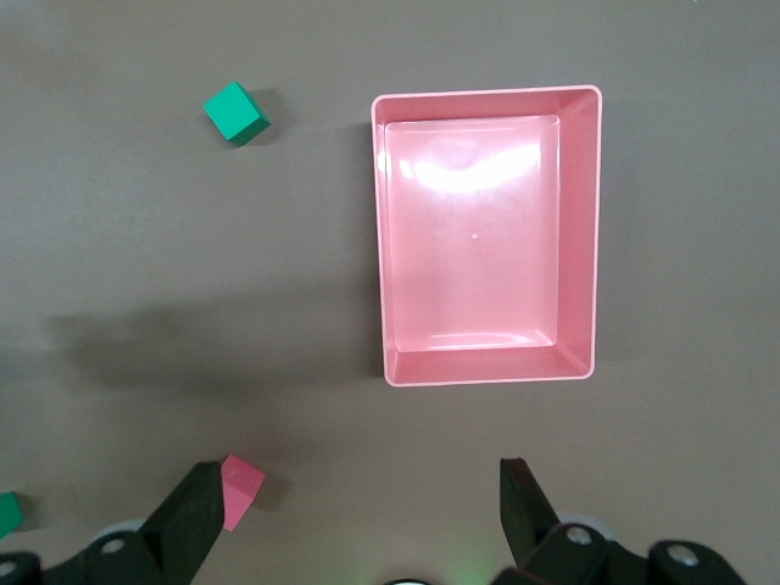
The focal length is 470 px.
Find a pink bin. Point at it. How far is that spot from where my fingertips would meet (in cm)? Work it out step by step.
Where the fingertips would meet: at (361, 466), depth ≈ 16.4 cm
Pink bin: at (580, 232), depth ≈ 54.4 cm
Forward = object depth − fingertip depth = 54.4 − 16.4 = 38.0 cm
Right of the fingertips ≈ 22.8 cm
Down from the fingertips ≈ -13.2 cm
Straight-line distance = √(forward² + right² + down²) = √(38.0² + 22.8² + (-13.2)²) = 46.2 cm
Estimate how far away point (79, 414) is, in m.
0.668
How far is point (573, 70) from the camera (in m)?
0.569
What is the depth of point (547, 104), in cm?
53.4
